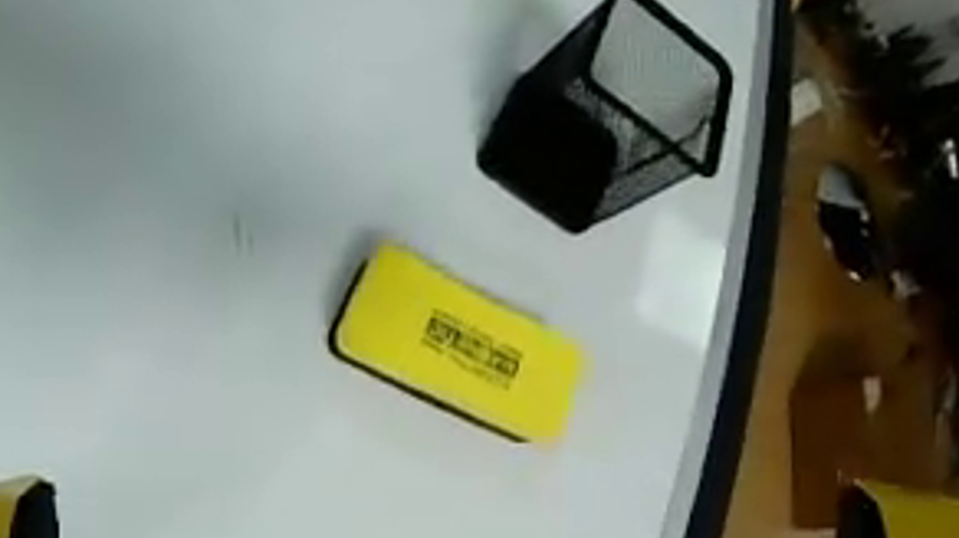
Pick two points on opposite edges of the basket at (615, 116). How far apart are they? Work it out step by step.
Physical span ≈ 11.9 cm
Edge pixels: (538, 209), (698, 40)
Apparent span = √((698 − 538)² + (209 − 40)²) = 233 px
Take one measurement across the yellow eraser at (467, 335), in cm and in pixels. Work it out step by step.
Physical span ≈ 5.1 cm
Edge pixels: (435, 401), (488, 295)
Apparent span = √((488 − 435)² + (401 − 295)²) = 119 px
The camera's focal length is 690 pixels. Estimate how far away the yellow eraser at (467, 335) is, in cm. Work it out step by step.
Distance from the camera = focal length × physical span ÷ apparent span = 690 × 5.1 ÷ 119 = 29.6 cm
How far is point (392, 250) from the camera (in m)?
0.289
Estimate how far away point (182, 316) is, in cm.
26.5
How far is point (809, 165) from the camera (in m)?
1.847
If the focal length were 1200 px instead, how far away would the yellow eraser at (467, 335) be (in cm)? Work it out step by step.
Distance from the camera = focal length × physical span ÷ apparent span = 1200 × 5.1 ÷ 119 = 51.4 cm
